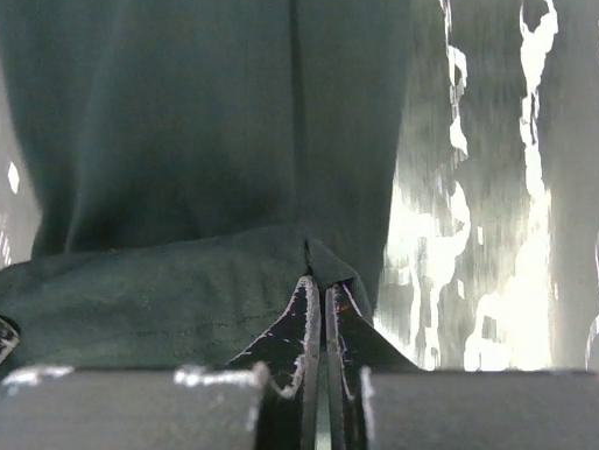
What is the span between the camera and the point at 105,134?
8.78 inches

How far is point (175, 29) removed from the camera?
0.216 metres

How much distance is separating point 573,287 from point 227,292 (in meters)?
0.173

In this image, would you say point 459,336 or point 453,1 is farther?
point 459,336

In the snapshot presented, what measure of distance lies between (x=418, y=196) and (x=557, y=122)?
0.075 metres

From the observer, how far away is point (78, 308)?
18.8cm

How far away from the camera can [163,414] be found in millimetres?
33

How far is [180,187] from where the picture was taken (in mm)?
225

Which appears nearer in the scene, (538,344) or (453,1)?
(453,1)

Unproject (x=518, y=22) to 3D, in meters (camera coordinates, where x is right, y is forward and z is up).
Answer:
(0.102, 0.206, 0.094)

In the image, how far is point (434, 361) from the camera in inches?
9.24

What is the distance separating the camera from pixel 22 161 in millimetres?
237

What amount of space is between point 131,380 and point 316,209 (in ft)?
0.626

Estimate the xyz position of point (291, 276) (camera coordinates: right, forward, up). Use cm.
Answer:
(-0.3, 17.2, -2.0)

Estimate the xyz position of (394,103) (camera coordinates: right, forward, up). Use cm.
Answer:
(4.6, 21.7, 5.8)

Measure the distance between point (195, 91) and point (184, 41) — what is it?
23 millimetres

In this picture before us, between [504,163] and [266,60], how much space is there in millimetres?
125

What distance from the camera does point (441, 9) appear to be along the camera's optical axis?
209 mm

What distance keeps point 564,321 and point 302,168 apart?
156mm

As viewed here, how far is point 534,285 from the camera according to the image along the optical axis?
0.224 metres
